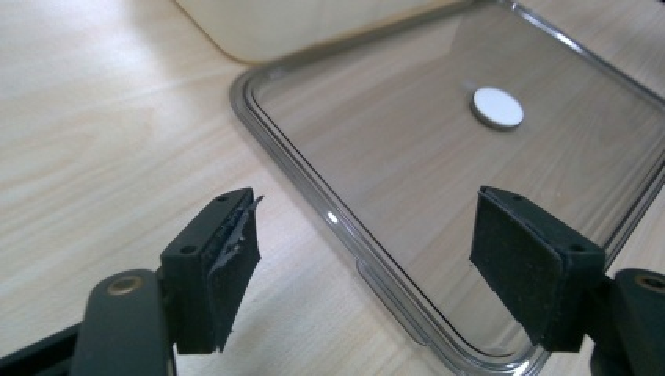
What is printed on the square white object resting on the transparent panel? The white object is round, not square, and no print is visible on it.
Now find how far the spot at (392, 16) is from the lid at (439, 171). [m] Around 0.145 metres.
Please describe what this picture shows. A black two-fingered gripper is positioned above a light wood-grain surface, on which a transparent rectangular tray or lid holds a small round white object, with part of a cream-coloured object visible at the top.
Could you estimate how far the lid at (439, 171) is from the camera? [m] Estimated at 0.191 metres.
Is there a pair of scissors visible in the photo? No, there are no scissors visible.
